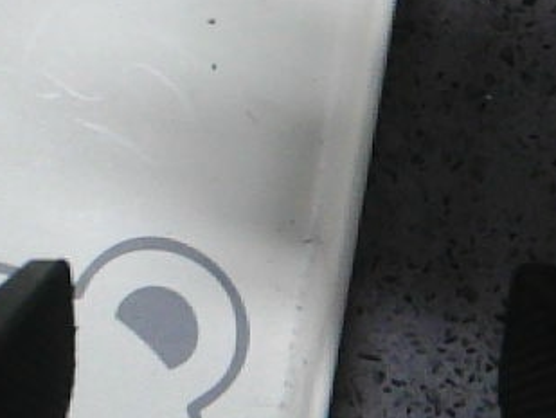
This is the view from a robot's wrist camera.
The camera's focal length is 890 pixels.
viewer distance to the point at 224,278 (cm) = 17.5
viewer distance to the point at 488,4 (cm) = 15.7
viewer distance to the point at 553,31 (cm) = 15.6
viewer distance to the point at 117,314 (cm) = 18.1
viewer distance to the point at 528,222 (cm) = 16.3
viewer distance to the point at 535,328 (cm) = 10.9
